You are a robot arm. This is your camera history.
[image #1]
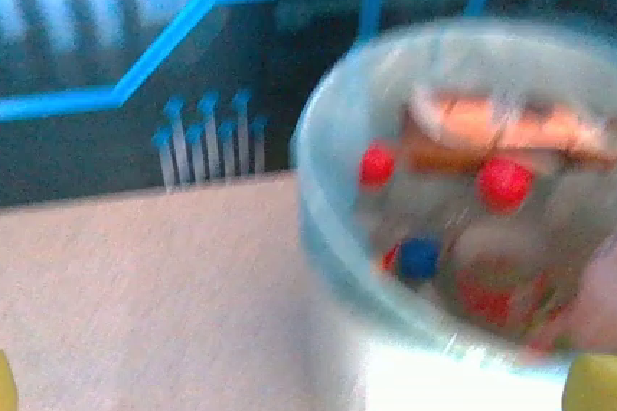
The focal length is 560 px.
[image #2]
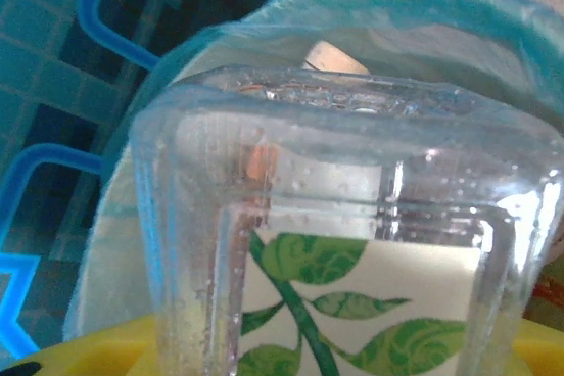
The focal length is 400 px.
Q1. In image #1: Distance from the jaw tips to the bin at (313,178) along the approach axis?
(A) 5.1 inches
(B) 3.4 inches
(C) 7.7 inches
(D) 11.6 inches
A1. (C)

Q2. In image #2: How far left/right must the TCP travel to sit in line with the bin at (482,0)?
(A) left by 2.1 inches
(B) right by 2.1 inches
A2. (B)

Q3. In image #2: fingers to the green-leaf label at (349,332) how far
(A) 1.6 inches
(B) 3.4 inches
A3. (A)

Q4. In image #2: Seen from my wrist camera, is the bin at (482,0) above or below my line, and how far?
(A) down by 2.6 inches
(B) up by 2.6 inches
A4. (B)

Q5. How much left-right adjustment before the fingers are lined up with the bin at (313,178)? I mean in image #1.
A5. Right by 0.5 inches.

